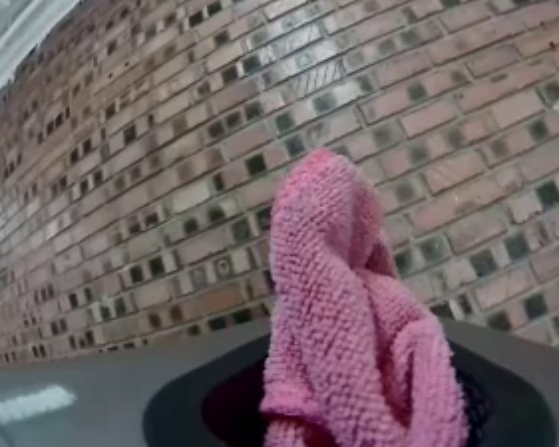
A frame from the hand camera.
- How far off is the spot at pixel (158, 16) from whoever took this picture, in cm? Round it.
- About 84 centimeters from the camera.
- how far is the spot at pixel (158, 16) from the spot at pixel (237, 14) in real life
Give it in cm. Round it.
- About 33 centimeters, straight-line.
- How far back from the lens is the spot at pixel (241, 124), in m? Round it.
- I'd say 0.69 meters.
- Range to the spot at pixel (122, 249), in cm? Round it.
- Its depth is about 84 centimeters.
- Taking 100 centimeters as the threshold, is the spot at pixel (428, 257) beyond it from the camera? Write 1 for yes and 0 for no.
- 0
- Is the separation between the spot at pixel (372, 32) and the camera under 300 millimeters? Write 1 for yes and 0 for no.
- 0
